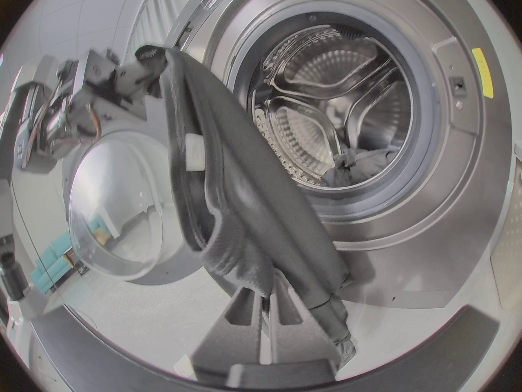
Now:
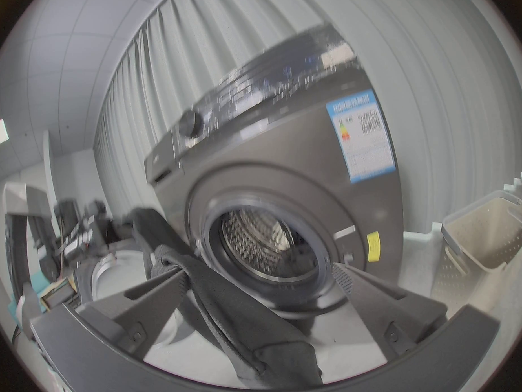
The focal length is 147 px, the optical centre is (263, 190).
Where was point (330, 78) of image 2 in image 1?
out of view
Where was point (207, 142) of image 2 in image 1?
out of view
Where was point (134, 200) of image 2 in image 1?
hidden
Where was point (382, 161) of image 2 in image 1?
out of view
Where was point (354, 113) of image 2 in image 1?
out of view
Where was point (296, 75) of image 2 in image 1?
out of view
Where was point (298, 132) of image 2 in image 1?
out of view
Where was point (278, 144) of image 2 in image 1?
out of view
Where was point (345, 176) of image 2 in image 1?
out of view
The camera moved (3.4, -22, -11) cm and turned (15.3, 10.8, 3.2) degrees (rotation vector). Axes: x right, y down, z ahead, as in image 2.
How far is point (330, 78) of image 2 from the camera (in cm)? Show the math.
In image 1: out of view, so can't triangulate
Estimated depth: about 15.4 cm
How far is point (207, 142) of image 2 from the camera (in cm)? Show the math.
In image 1: out of view, so can't triangulate
Estimated depth: about 26.0 cm
